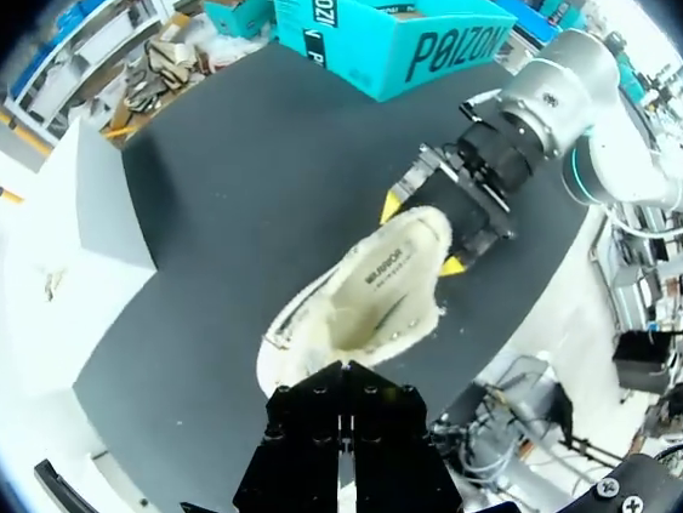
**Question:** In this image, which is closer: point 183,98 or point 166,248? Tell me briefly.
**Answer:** Looks like point 166,248.

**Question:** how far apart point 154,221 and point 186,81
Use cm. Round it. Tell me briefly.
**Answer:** 157 cm or so.

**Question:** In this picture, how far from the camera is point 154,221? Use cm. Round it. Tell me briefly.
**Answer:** About 29 cm from the camera.

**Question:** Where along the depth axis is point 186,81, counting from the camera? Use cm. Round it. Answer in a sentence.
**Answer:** It's 114 cm away.

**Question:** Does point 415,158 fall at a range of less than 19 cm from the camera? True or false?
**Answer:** False.

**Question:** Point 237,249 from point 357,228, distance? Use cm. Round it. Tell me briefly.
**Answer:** Just about 15 cm.

